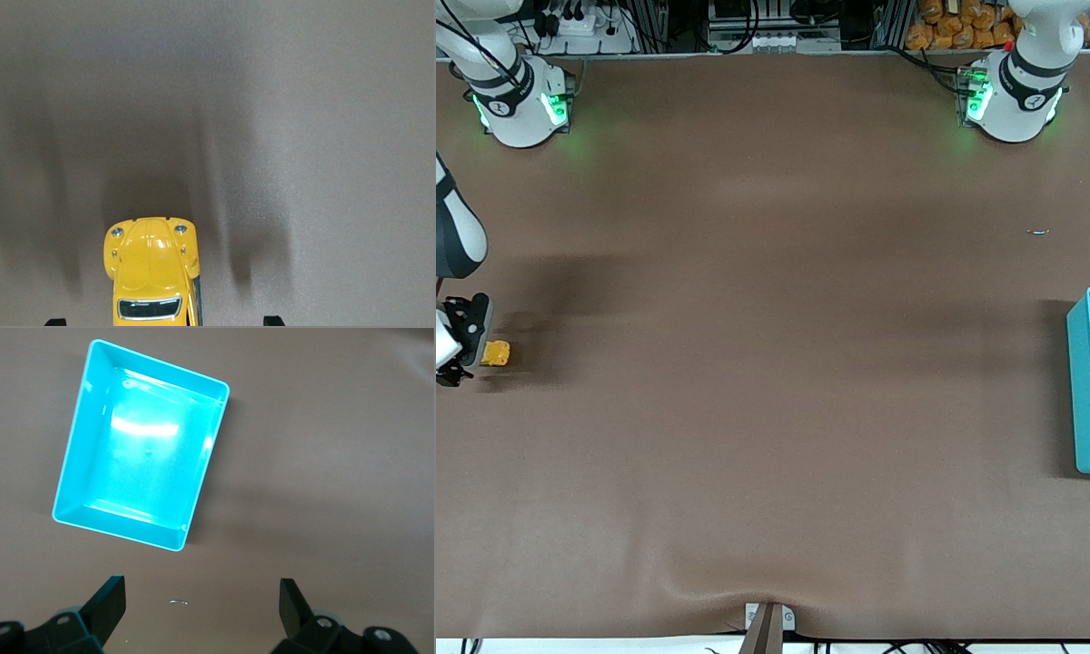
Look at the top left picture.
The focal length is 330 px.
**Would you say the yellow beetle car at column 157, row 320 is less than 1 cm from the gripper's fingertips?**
No.

